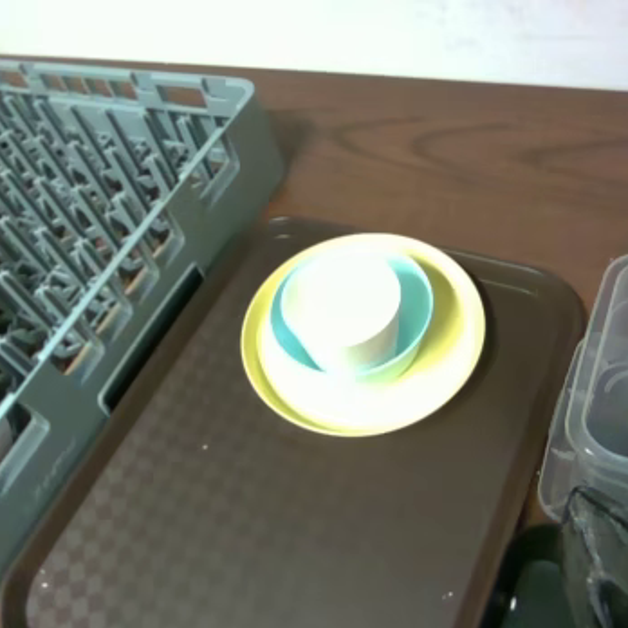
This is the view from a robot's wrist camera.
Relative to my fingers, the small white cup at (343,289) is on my right.
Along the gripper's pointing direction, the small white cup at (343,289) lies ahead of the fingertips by 28.3 centimetres.
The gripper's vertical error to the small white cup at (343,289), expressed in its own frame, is 6.7 centimetres down.
